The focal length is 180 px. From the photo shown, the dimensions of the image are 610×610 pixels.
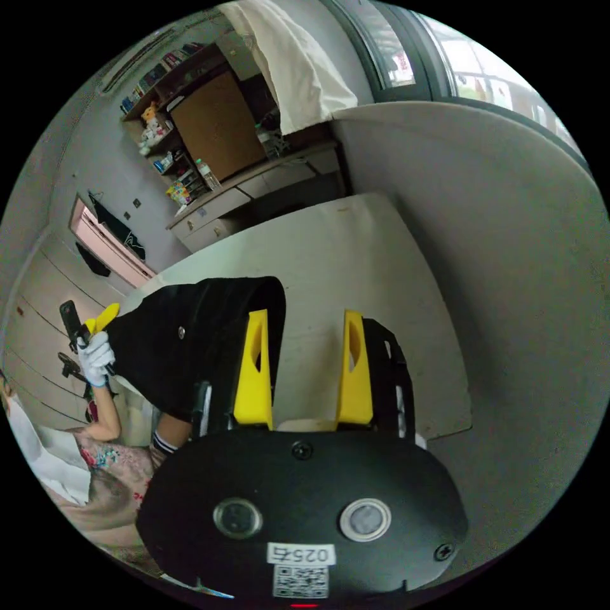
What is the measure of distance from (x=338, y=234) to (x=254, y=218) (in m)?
1.663

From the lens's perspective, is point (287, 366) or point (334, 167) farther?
point (334, 167)

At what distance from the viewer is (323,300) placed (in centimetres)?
24.8

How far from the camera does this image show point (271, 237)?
381mm

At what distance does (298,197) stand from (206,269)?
1521 mm

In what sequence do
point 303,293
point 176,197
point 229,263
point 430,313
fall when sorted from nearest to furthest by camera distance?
1. point 430,313
2. point 303,293
3. point 229,263
4. point 176,197

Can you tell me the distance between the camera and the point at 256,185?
93.3 cm

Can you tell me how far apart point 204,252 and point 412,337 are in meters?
0.569

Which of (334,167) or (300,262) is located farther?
(334,167)

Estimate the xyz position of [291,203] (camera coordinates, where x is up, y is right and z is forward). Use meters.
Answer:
(1.080, -0.157, 1.603)

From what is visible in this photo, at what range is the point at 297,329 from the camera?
0.238 meters

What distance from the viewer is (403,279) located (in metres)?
0.218

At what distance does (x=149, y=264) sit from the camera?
2129 mm

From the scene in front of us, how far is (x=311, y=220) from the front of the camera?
35.9cm

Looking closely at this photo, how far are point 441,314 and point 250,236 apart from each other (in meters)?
0.434

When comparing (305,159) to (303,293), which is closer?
(303,293)

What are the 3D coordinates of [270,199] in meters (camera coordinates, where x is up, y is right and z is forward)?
(1.095, -0.359, 1.540)

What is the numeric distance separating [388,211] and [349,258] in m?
0.149

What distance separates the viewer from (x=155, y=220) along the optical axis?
1.555 meters

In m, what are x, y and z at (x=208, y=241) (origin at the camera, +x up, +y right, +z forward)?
(0.583, -0.814, 1.290)

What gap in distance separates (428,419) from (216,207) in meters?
1.442

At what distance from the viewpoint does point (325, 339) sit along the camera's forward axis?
217 mm

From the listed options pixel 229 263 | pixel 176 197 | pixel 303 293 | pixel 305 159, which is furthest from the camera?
pixel 176 197
